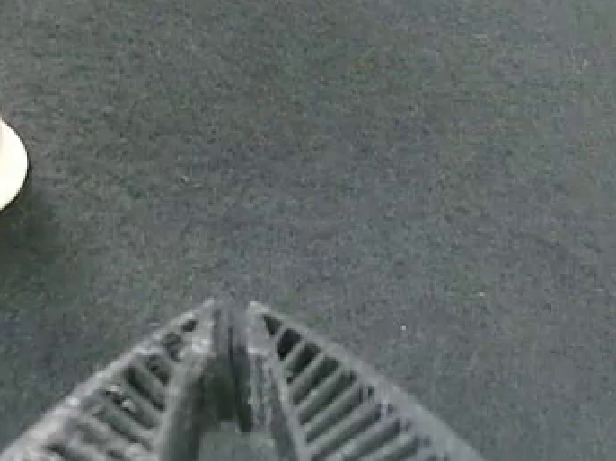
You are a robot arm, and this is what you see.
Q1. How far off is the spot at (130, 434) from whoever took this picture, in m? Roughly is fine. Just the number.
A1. 0.11

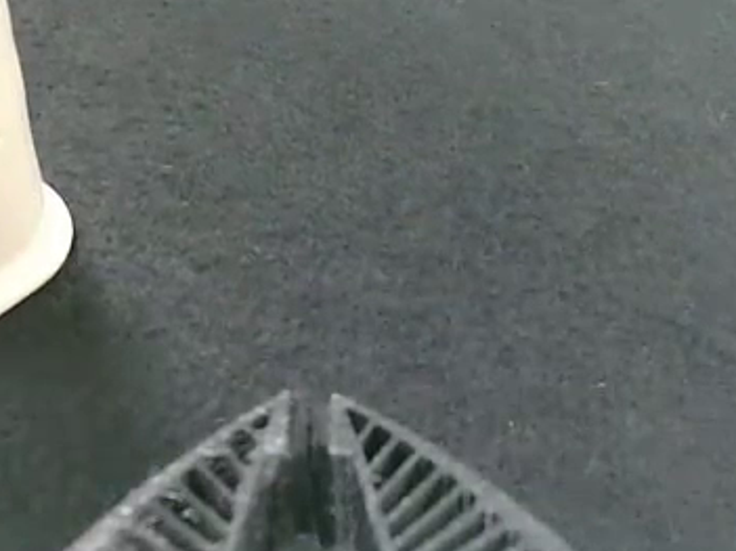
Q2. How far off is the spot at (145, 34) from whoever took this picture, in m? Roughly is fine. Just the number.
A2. 0.26

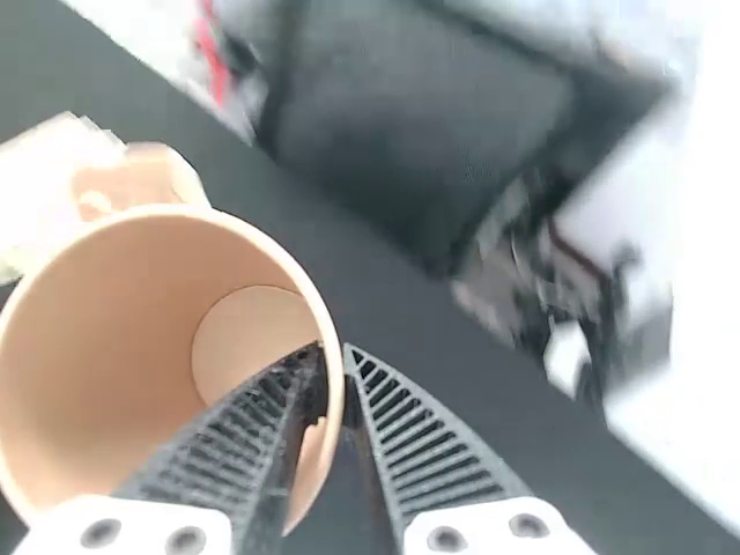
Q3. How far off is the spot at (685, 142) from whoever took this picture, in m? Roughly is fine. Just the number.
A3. 1.32

